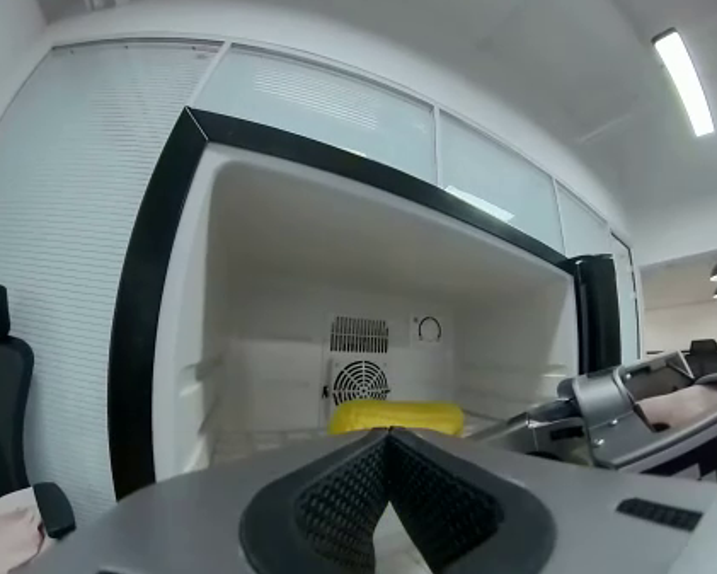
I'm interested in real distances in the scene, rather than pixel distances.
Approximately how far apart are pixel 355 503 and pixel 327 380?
0.24 meters

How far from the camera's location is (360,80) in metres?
1.10

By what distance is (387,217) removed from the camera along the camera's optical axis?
0.16 metres

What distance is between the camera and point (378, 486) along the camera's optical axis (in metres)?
0.09

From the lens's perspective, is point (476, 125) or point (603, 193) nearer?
point (476, 125)

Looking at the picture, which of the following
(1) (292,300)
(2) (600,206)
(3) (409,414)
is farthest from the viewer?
(2) (600,206)

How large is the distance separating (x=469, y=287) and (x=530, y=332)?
102 mm

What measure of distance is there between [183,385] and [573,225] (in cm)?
230.7

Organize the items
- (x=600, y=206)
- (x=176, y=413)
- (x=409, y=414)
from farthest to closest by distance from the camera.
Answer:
1. (x=600, y=206)
2. (x=409, y=414)
3. (x=176, y=413)

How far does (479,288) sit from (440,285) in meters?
0.05

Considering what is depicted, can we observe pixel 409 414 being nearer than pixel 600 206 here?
Yes

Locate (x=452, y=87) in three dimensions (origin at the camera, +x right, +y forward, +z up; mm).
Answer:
(556, 1348, 1278)

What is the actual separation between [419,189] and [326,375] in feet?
0.82

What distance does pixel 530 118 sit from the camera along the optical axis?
1.67 metres

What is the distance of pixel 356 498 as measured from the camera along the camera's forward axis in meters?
0.08

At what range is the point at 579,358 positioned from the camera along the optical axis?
22.5 centimetres

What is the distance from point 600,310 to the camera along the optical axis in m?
0.22

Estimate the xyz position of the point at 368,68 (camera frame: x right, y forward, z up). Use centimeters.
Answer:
(2.6, 112.7, 113.5)

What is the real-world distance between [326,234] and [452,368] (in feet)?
1.07

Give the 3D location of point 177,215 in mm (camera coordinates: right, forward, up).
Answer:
(-81, 103, 32)

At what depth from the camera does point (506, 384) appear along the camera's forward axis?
0.30 metres

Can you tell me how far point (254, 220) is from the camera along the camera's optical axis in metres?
0.16

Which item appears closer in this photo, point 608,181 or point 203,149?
point 203,149
